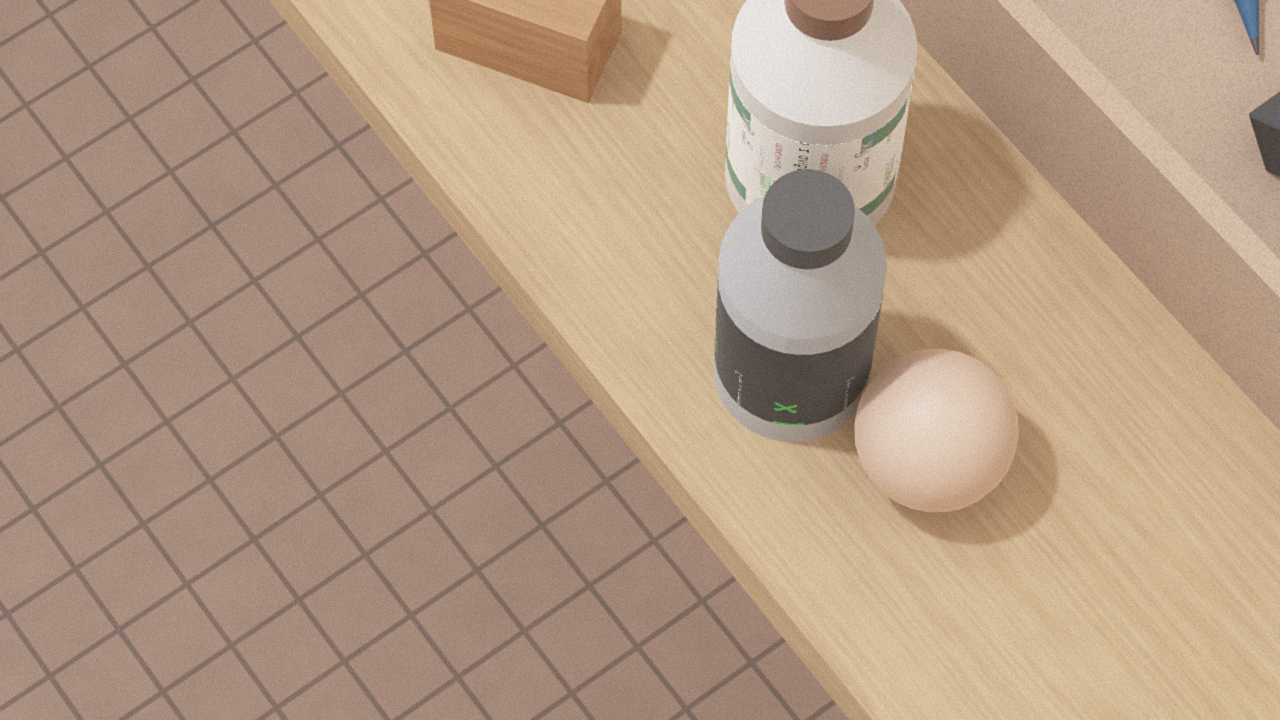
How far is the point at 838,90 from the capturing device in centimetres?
102.7

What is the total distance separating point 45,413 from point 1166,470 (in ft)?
3.683

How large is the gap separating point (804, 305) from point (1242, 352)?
0.580ft

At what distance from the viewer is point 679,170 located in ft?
3.714

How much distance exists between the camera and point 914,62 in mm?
1043

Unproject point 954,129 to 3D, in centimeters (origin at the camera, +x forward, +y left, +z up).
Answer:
(113.9, -11.8, 8.6)

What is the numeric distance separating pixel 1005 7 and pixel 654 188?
148mm

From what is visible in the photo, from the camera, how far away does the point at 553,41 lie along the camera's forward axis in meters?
1.112

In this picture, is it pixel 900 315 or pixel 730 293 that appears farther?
pixel 900 315

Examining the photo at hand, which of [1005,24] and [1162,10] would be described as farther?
[1162,10]

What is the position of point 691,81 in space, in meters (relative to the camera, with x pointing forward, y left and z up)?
(1.148, -0.019, 0.105)

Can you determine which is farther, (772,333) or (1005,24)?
(1005,24)

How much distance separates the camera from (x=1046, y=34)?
1069mm

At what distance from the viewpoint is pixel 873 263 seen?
1010mm

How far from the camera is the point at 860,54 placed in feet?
3.357

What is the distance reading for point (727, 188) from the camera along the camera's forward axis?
1.128 metres

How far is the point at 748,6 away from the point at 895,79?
0.058 metres

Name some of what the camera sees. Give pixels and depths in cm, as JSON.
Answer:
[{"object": "bottle", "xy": [798, 308], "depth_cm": 100.1}]
